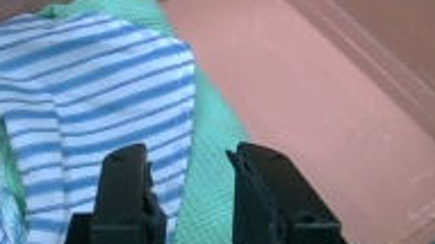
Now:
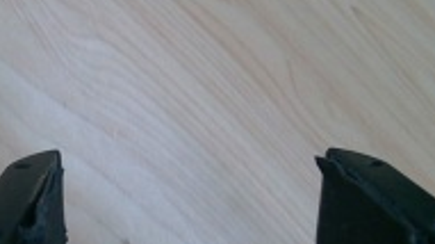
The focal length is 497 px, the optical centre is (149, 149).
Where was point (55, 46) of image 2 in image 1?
out of view
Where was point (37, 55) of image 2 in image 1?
out of view
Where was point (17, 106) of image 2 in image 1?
out of view
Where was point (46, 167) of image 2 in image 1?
on the gripper
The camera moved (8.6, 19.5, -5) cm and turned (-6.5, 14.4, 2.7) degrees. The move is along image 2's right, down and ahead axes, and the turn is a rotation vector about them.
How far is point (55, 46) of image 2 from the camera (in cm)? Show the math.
Match in image 1: out of view, so can't triangulate
Depth by eye ≈ 21.7 cm
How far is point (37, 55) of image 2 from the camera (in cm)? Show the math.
Match in image 1: out of view, so can't triangulate
Depth by eye ≈ 21.2 cm
